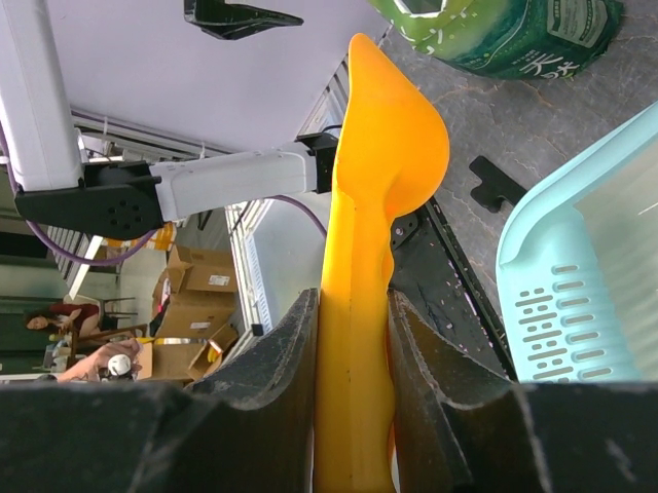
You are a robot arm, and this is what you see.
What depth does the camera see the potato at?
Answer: Potato not found.
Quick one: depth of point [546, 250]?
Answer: About 33.7 cm.
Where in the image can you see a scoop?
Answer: [378, 195]
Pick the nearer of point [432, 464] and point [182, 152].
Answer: Point [432, 464].
